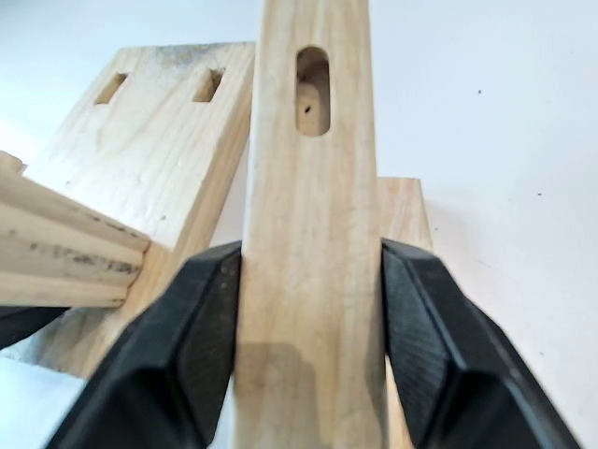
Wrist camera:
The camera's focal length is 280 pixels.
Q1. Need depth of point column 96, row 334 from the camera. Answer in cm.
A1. 13.1 centimeters

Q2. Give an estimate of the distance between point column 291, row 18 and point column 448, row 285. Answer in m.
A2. 0.106 meters

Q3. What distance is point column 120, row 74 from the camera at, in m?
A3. 0.228 meters

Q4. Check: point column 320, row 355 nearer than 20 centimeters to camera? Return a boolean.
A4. True

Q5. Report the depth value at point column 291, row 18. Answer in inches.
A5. 4.1 inches

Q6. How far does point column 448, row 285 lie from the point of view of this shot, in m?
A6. 0.064 meters

